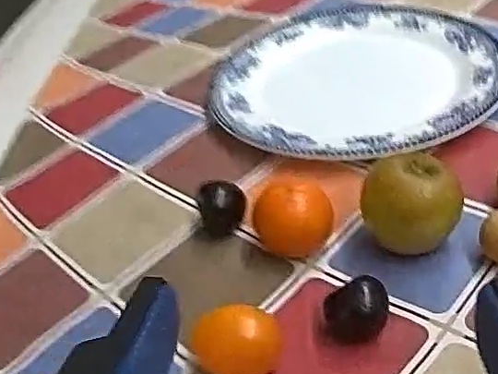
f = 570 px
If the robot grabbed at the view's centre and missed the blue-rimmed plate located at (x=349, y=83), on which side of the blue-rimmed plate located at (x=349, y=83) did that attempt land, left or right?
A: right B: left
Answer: B
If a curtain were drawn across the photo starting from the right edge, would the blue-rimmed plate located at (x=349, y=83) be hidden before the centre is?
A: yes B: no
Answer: A
